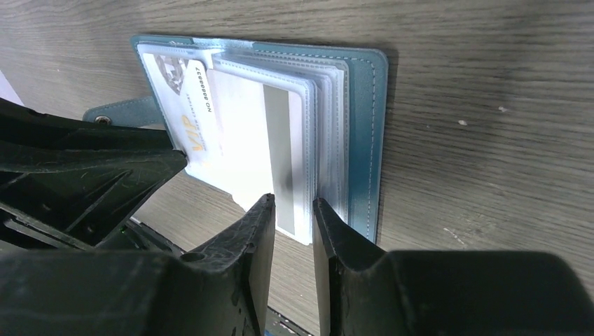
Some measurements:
1. What about the card holder seen at (343, 73), within 1.5 inches of the jaw tips?
no
